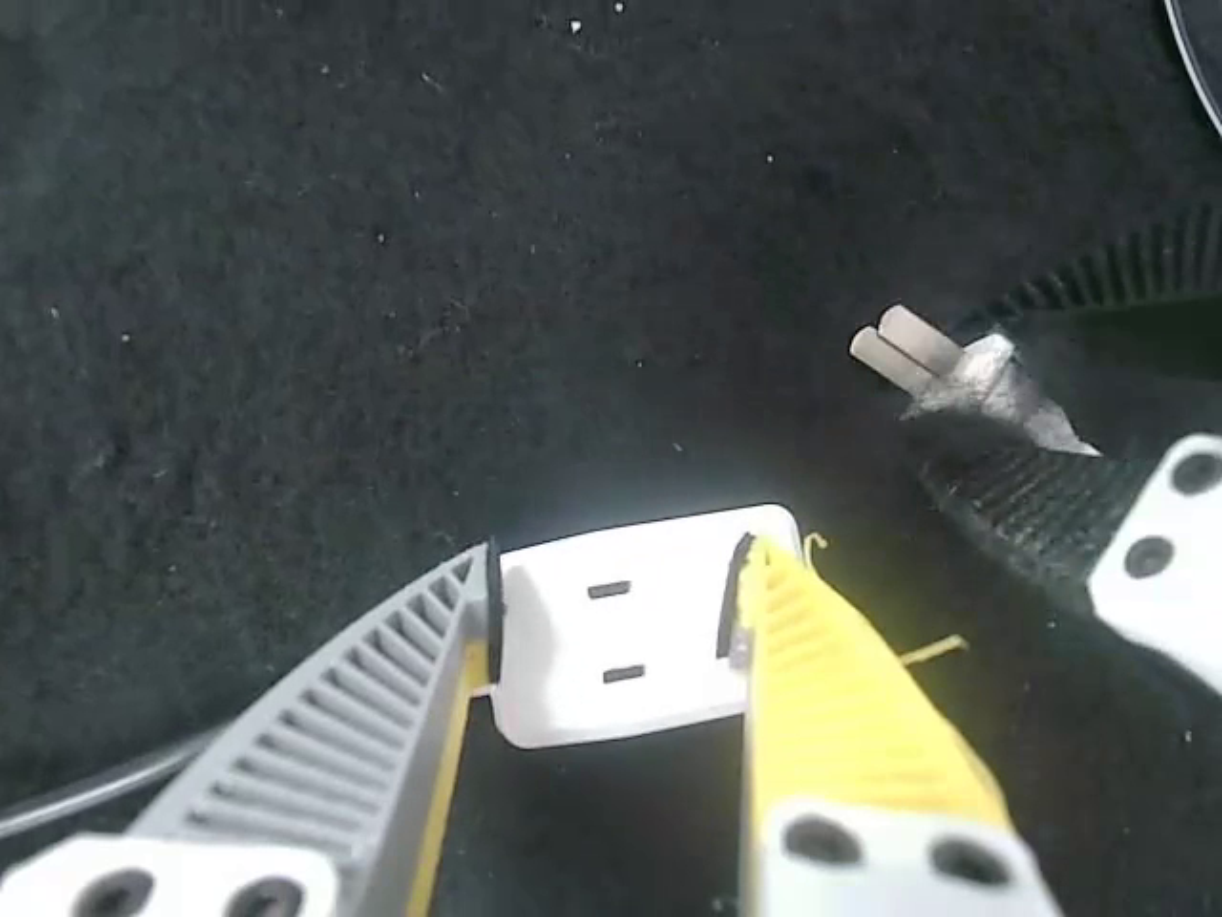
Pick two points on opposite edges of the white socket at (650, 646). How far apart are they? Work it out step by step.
True size: about 2.9 cm
Edges: (630, 523), (664, 731)
Size in pixels = sqrt((664 - 630)^2 + (731 - 523)^2) = 211 px
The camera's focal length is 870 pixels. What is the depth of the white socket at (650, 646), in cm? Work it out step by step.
Distance = focal length * true size / size in pixels = 870 * 2.9 / 211 = 12.0 cm
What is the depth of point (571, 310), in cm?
14.9
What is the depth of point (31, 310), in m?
0.135
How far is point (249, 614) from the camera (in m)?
0.133
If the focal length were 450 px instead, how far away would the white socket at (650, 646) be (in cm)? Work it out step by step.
Distance = focal length * true size / size in pixels = 450 * 2.9 / 211 = 6.2 cm
